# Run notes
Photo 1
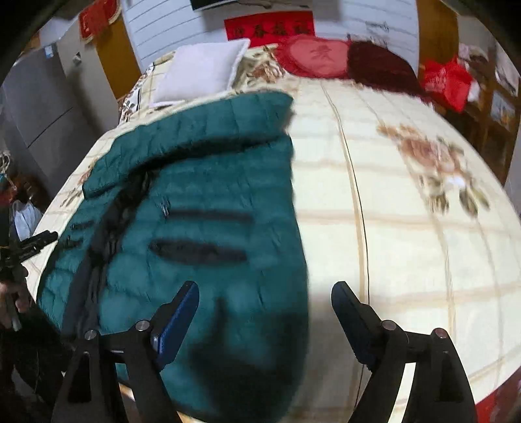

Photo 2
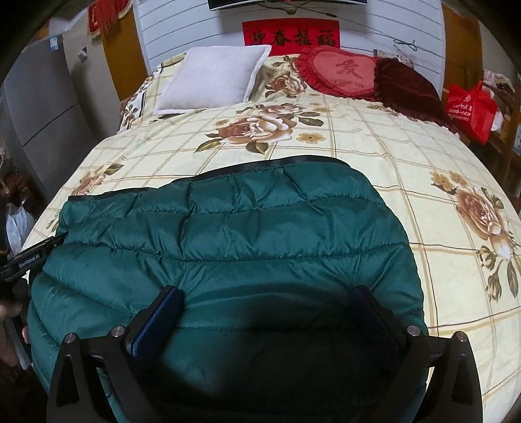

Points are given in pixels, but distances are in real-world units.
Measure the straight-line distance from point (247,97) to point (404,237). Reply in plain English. Measured in 3D, the distance from point (247,97) to point (404,237) is 74.2 centimeters.
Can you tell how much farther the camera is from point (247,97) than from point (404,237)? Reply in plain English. How much farther point (247,97) is than point (404,237) from the camera: 52.2 centimeters.
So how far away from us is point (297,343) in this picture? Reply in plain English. The camera is separated from point (297,343) by 8.5 centimeters.
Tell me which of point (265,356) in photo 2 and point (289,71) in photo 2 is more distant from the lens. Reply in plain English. Of point (265,356) in photo 2 and point (289,71) in photo 2, the more distant from the viewpoint is point (289,71) in photo 2.
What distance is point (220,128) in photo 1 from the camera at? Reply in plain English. In camera coordinates, point (220,128) in photo 1 has a depth of 27.4 centimeters.
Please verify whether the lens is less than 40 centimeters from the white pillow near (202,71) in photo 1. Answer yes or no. no
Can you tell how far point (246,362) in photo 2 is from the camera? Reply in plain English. In camera coordinates, point (246,362) in photo 2 has a depth of 7.7 centimeters.
